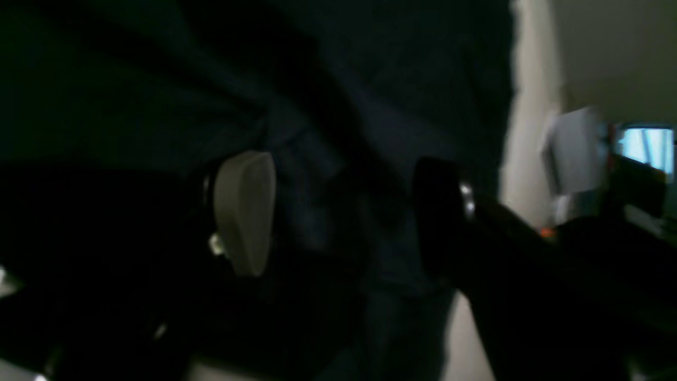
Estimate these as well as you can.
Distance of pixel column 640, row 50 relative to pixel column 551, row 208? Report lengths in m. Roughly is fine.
0.24m
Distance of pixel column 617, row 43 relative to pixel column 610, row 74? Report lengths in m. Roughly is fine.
0.05m
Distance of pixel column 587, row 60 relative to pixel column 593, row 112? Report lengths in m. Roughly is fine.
0.08m
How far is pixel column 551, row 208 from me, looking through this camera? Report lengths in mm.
474mm
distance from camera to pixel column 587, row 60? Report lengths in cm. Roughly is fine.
41cm
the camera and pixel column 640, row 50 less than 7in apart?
no
